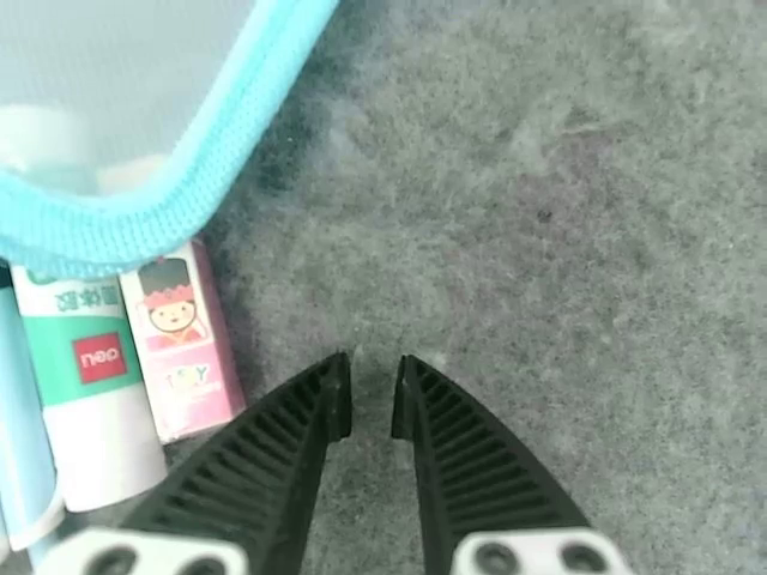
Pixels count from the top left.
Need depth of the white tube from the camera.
The range from the camera to the white tube is 4.8 in.
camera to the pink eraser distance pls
The distance between the lens and the pink eraser is 5.0 in.
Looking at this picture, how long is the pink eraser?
Measured end to end, the pink eraser is approximately 1.6 in.
